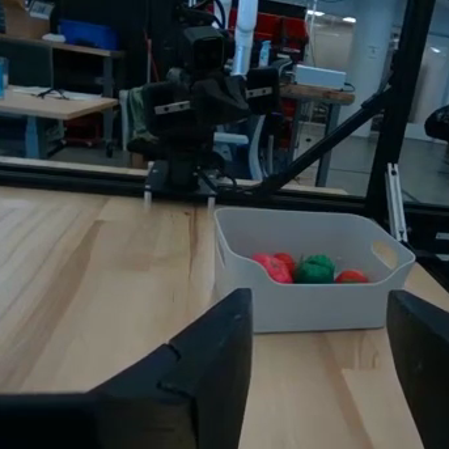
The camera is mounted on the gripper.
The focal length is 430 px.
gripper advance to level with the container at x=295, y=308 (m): 0.263
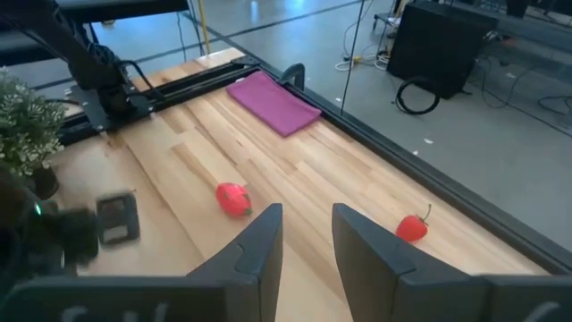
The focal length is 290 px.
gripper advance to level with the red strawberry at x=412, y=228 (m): 0.291
